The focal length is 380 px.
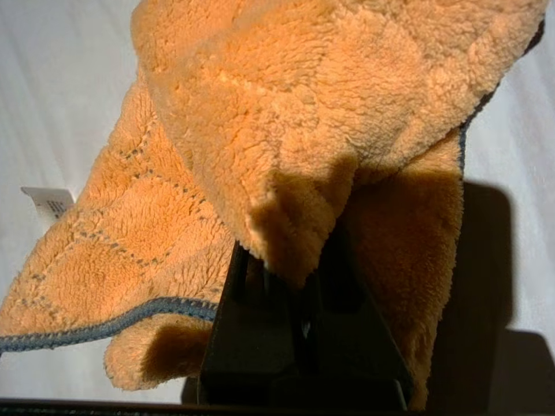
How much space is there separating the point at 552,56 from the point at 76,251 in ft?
0.612

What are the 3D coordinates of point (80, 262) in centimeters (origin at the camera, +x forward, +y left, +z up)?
(14.4, 7.8, -2.1)

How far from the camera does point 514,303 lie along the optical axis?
13.3 centimetres

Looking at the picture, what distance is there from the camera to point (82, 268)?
0.143 metres

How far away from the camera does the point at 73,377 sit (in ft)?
0.529

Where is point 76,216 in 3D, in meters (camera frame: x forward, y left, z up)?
(0.151, 0.084, -0.003)

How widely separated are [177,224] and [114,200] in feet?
0.101

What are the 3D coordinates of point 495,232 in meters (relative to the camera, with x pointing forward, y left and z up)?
(0.134, -0.075, -0.008)

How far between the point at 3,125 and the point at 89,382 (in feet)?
0.428

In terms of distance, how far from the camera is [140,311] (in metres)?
0.132

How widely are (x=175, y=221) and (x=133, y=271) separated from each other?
0.99 inches

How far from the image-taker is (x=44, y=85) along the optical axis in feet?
0.565

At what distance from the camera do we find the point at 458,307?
135 mm

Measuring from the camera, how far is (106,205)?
0.489ft

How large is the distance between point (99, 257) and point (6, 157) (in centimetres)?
8.2

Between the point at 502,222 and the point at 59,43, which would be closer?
the point at 502,222

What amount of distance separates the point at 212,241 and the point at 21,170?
0.112 m

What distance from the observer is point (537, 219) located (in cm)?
13.2

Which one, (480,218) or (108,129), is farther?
(108,129)

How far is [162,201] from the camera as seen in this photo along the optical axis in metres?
0.144
